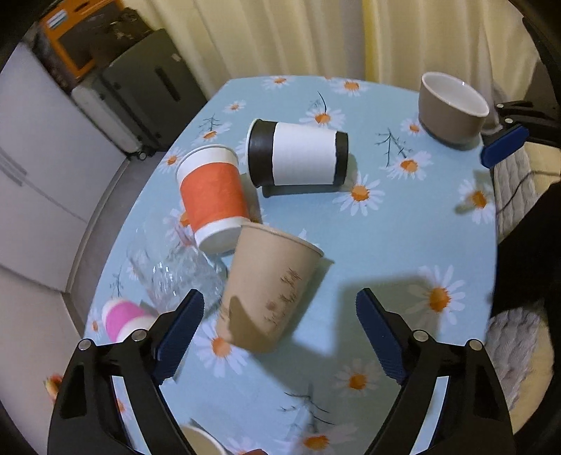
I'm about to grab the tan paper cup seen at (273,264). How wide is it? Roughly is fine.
About 5 cm
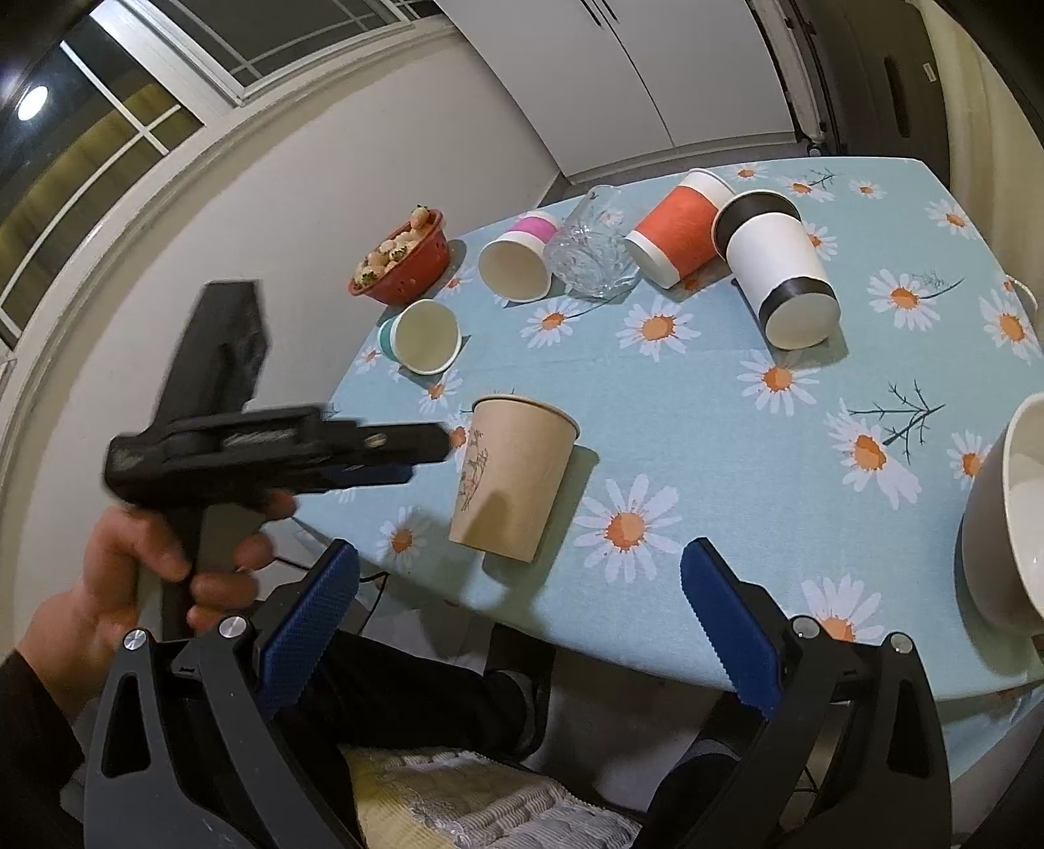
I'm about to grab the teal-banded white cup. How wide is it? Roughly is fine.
About 8 cm
